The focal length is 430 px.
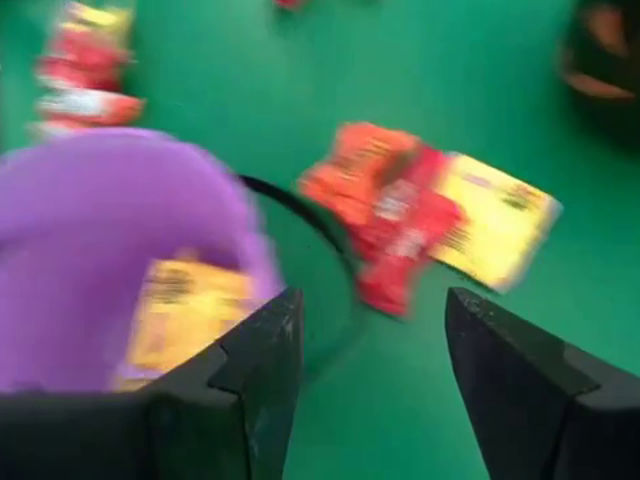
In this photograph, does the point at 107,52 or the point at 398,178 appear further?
the point at 107,52

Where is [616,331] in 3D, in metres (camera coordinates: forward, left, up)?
(0.257, -0.182, -0.056)

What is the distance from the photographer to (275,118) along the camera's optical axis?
0.359 metres

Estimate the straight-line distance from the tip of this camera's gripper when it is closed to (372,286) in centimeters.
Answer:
17.1

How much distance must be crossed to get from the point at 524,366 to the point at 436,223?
213mm

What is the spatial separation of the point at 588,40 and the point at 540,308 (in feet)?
0.541

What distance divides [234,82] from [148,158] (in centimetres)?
19.5

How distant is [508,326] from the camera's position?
8.2cm

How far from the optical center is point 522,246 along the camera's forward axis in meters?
0.278

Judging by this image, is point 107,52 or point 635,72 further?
point 107,52

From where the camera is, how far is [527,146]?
0.311 m

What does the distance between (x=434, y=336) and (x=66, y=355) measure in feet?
0.748

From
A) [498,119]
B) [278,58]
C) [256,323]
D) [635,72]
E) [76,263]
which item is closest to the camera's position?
[256,323]

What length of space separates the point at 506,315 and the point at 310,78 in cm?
32.2

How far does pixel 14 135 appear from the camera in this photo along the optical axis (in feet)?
1.318

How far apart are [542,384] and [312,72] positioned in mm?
349

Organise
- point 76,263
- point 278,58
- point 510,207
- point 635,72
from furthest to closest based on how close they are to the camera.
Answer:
point 278,58 → point 510,207 → point 76,263 → point 635,72

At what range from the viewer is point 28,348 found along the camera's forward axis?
0.808ft

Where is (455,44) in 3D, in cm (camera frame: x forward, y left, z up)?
(35.5, -11.3, 16.3)

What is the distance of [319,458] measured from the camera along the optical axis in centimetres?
26.1

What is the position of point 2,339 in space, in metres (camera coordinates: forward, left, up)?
(0.234, 0.169, -0.053)

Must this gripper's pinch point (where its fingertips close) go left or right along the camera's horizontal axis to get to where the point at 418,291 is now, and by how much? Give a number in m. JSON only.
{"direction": "right", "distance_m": 0.051}

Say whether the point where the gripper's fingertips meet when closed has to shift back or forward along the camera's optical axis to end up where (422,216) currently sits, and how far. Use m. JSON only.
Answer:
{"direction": "forward", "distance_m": 0.171}

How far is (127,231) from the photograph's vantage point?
26.8 cm

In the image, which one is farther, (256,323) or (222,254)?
(222,254)

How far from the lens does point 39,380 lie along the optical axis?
245mm

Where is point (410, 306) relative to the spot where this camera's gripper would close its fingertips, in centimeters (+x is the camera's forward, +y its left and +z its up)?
(17.5, -4.5, -2.6)
